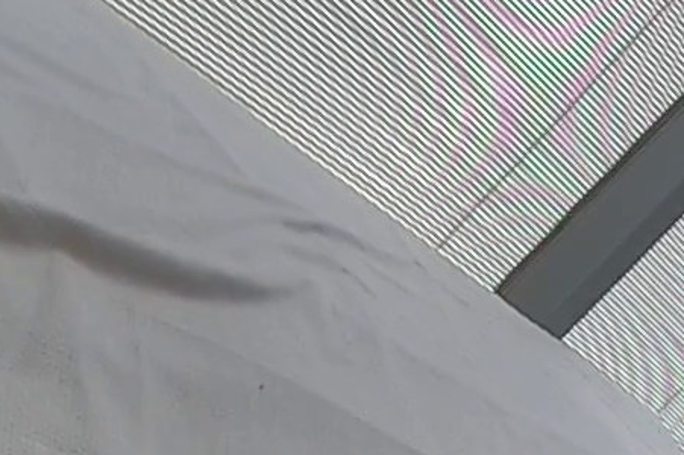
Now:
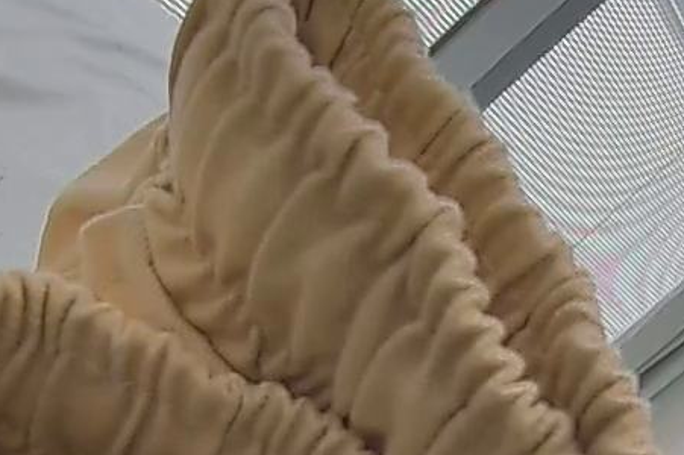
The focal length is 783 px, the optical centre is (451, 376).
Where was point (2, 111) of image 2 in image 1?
[244, 313]
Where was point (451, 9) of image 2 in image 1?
[586, 159]
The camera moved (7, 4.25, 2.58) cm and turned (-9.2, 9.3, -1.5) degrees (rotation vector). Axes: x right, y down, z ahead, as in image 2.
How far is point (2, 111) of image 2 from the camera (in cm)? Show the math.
Match in image 1: (244, 313)
Lens distortion: too large to triangulate
Depth by eye ≈ 43.9 cm
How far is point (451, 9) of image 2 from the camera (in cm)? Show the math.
Match in image 1: (586, 159)
Lens distortion: too large to triangulate
Depth by eye ≈ 136.9 cm
